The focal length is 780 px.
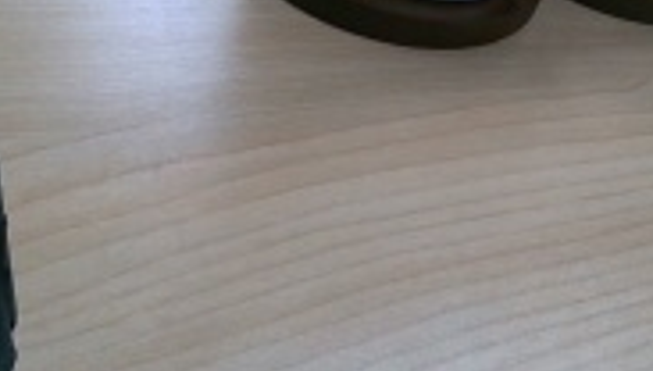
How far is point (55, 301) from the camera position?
148mm

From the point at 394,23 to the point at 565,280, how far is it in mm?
90

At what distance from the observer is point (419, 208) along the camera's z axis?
7.41 inches

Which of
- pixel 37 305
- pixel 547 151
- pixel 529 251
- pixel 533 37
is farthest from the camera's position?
pixel 533 37

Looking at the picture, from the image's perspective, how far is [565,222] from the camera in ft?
0.65

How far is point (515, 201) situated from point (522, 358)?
47mm

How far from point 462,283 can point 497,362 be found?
0.066 ft

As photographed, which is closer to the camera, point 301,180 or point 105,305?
point 105,305

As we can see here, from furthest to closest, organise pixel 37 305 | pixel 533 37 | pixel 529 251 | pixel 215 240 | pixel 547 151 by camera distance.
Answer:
pixel 533 37, pixel 547 151, pixel 529 251, pixel 215 240, pixel 37 305

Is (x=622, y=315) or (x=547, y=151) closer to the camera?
(x=622, y=315)

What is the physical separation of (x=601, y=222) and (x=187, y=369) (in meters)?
0.11

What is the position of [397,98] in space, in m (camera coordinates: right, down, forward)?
(0.020, -0.024, 0.216)

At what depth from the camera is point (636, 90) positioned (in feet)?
0.81

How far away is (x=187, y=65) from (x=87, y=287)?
0.07 meters

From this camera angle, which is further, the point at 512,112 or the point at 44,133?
the point at 512,112

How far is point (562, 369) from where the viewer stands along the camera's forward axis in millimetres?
166

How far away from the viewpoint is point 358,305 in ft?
0.54

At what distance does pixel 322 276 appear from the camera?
167 millimetres

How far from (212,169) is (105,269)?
0.124ft

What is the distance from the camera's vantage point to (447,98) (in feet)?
0.73

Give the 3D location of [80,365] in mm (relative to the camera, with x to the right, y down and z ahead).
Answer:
(-45, 33, 140)

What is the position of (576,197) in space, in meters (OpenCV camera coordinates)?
(0.065, 0.003, 0.205)

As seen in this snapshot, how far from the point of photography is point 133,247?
161mm
